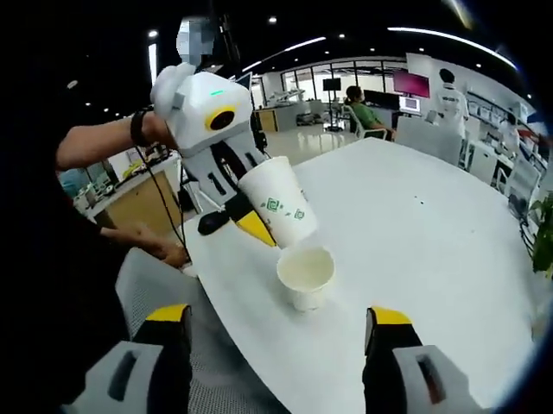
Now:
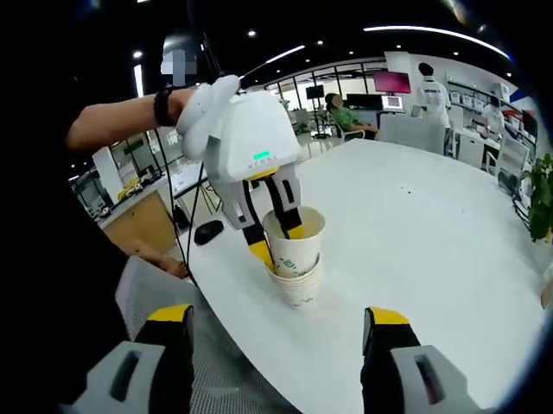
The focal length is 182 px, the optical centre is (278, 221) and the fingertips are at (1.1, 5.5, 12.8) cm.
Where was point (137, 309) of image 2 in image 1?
[137, 301]
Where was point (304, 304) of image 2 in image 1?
[308, 311]
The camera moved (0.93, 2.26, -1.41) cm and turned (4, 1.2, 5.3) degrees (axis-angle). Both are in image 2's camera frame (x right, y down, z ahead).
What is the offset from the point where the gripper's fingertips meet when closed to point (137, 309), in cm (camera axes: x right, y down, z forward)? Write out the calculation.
In image 1: (137, 301)
Lens distortion: too large to triangulate
Depth by eye: about 19.2 cm
Right of the camera: about -21.5 cm
Down from the camera: about 13.5 cm
Offset = (right, down, depth) - fingertips = (-21.5, 13.5, 19.2) - (1.1, 5.5, 12.8) = (-22.6, 8.0, 6.4) cm
If I closed now, would that point be between the fingertips? no
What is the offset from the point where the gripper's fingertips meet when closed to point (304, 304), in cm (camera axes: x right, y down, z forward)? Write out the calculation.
In image 1: (308, 311)
Lens distortion: small
With the camera's turn undone = (308, 311) rotated by (-4, -1.2, -5.3) degrees = (314, 324)
Disparity in y = 324 - 304 = 20 px
Pixels from centre = 324 - 221 = 103 px
Depth = (focal length * move down - pixels from centre * move ahead) / disparity = (182 * 2.26 - 103 * (-1.41)) / 20 = (411.32 - (-145.23)) / 20 = 556.55 / 20 = 27.8 cm
Right of the camera: about 4.4 cm
Down from the camera: about 13.9 cm
Offset = (right, down, depth) - fingertips = (4.4, 13.9, 27.8) - (1.1, 5.5, 12.8) = (3.3, 8.4, 15.0) cm
If I closed now, would that point be between the fingertips? no
